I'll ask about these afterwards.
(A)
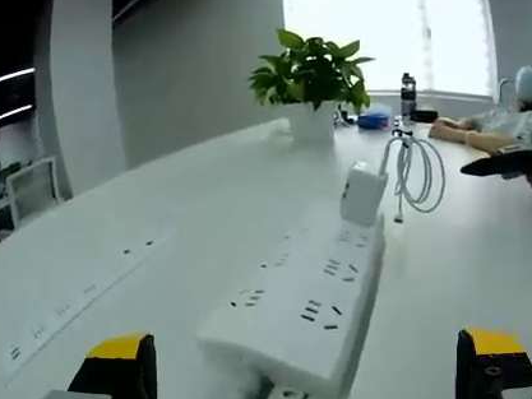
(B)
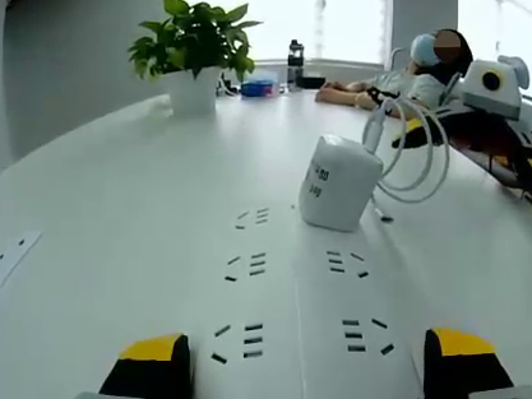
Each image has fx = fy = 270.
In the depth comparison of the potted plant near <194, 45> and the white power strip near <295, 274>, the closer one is the white power strip.
